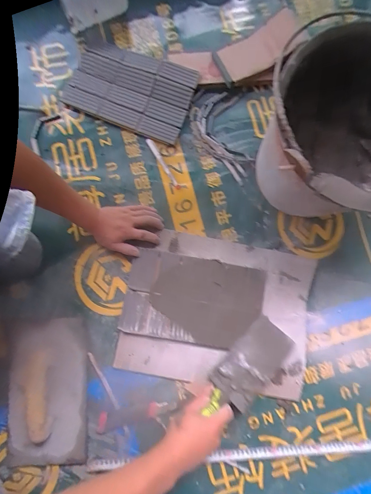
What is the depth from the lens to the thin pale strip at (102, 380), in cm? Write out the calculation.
Opposite edges: (88, 352), (118, 409)
Real size across the view: about 14.0 cm
Size in pixels = sqrt((118 - 88)^2 + (409 - 352)^2) = 64 px
Focal length: about 270 px
Distance = focal length * real size / size in pixels = 270 * 14.0 / 64 = 59.1 cm
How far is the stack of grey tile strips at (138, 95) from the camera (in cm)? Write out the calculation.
Opposite edges: (73, 71), (188, 111)
Real size across the view: about 29.8 cm
Size in pixels = sqrt((188 - 73)^2 + (111 - 71)^2) = 122 px
Distance = focal length * real size / size in pixels = 270 * 29.8 / 122 = 66.0 cm
